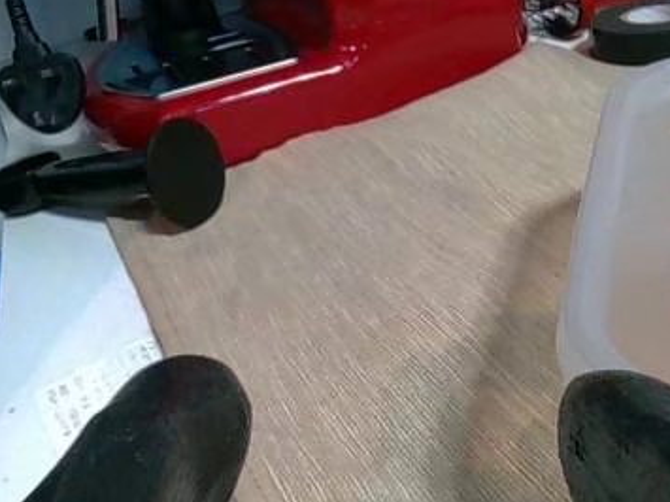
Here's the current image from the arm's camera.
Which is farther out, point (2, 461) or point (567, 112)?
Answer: The farther one is point (567, 112).
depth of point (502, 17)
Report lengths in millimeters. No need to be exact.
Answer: Its depth is about 434 millimetres.
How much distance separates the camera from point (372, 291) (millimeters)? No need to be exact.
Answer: Depth: 270 millimetres.
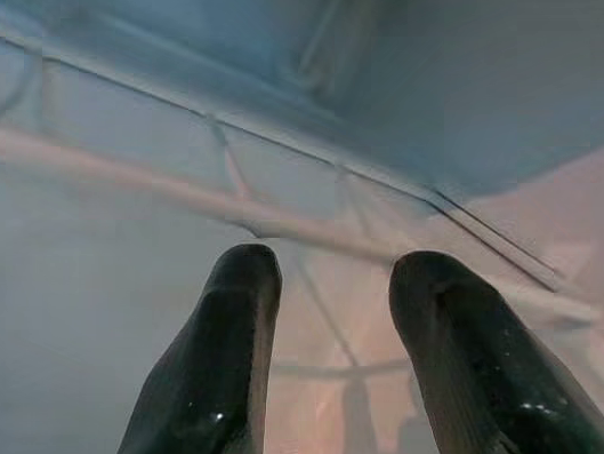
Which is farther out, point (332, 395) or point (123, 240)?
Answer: The farther one is point (332, 395).
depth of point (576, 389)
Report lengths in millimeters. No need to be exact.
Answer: Its depth is about 61 millimetres.
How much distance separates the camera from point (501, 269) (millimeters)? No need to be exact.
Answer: Depth: 176 millimetres.
